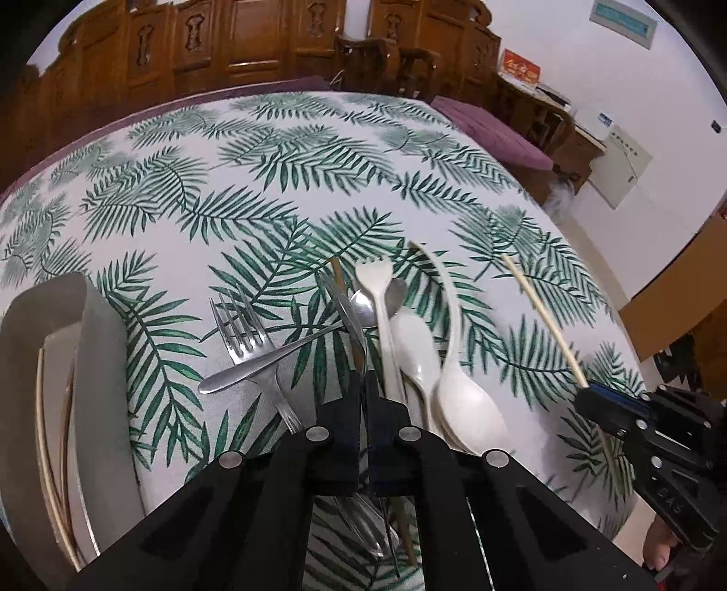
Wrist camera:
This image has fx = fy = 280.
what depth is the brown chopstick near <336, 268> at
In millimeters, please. Looks like 201 millimeters.
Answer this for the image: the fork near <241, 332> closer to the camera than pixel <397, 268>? yep
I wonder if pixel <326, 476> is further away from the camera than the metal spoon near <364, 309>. nope
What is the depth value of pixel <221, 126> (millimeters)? Depth: 309 millimeters.
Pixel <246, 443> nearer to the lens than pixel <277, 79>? yep
